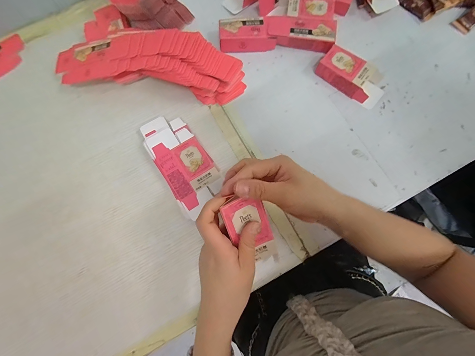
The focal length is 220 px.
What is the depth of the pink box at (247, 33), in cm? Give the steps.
Opposite edges: (219, 39), (275, 37)
Real span ≈ 11.2 cm
Span in pixels = √((275 − 219)² + (39 − 37)²) = 56 px
Depth = focal length × real span ÷ span in pixels = 220 × 11.2 ÷ 56 = 44.0 cm
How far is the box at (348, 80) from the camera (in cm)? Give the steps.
Opposite edges: (323, 56), (382, 95)
Real span ≈ 13.3 cm
Span in pixels = √((382 − 323)² + (95 − 56)²) = 71 px
Depth = focal length × real span ÷ span in pixels = 220 × 13.3 ÷ 71 = 41.2 cm
